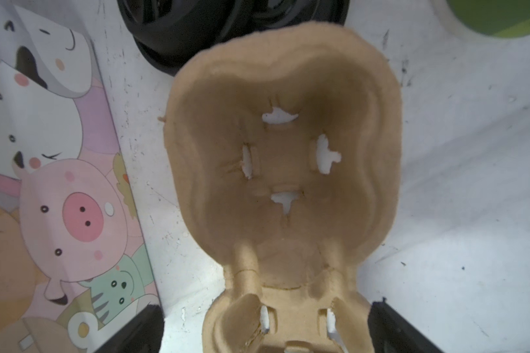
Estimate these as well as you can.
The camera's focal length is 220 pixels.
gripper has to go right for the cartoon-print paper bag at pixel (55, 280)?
Nope
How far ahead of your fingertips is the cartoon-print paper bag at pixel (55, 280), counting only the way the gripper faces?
2.2 cm
